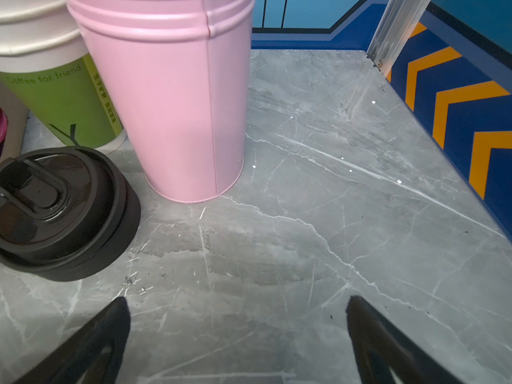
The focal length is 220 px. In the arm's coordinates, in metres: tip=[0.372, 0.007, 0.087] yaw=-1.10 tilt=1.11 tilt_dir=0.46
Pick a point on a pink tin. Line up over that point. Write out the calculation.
Pink tin: at (168, 93)
Spot straight below the gripper: (235, 329)
Error right in the picture ≈ -0.042 m
Error up in the picture ≈ 0.093 m
Picture right, in the arm's axes = (cos(yaw), sin(yaw)) = (cos(-1.10), sin(-1.10)) = (0.454, -0.891)
Picture up, in the arm's axes = (-sin(yaw), cos(yaw)) = (0.891, 0.454)
Move = error right × picture right + error up × picture up = -0.042 × (0.454, -0.891) + 0.093 × (0.891, 0.454) = (0.064, 0.080) m
New position = tip + move = (0.372, 0.007) + (0.064, 0.080) = (0.436, 0.087) m
Length of the move = √(0.064² + 0.080²) = 0.102 m
Lined up to begin with (within 0.02 m)? 0.102 ≥ 0.02, so no
